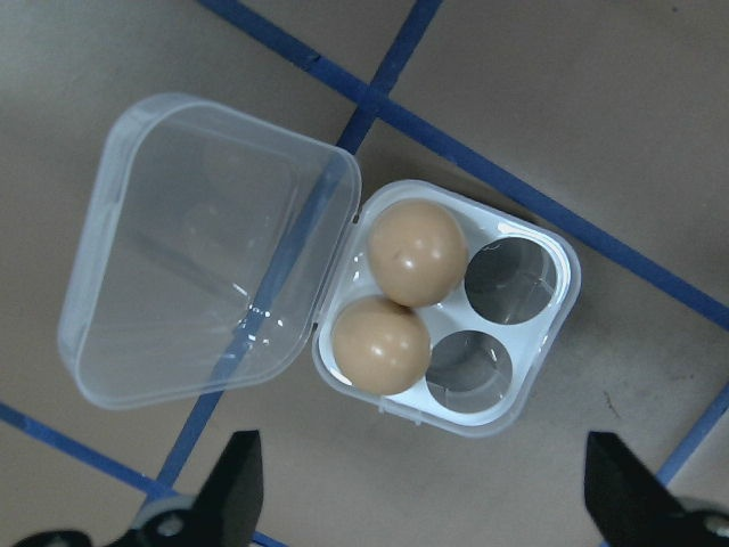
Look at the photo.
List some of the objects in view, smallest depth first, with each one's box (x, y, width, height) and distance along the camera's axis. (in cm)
1. brown egg: [368, 199, 100, 108], 20.3 cm
2. brown egg: [333, 296, 98, 99], 21.3 cm
3. clear plastic egg container: [313, 180, 268, 256], 24.4 cm

